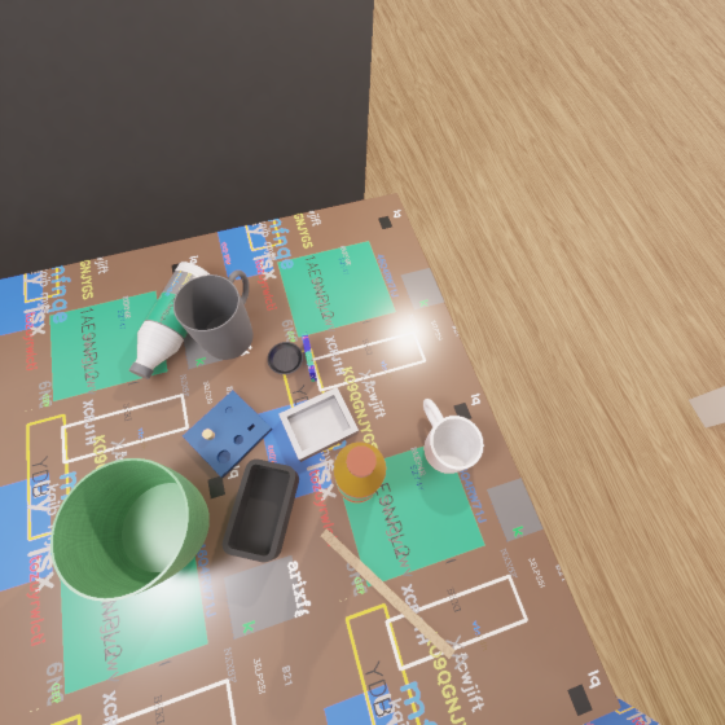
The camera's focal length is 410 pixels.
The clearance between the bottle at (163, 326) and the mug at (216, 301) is 1.0 centimeters.
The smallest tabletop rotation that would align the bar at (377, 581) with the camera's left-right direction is 41 deg.
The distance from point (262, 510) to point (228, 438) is 11.4 centimeters.
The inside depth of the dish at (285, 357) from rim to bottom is 0.6 centimeters.
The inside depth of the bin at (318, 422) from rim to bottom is 1.7 centimeters.
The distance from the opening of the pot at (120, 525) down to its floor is 11.8 centimeters.
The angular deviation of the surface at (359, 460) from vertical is 90 deg.
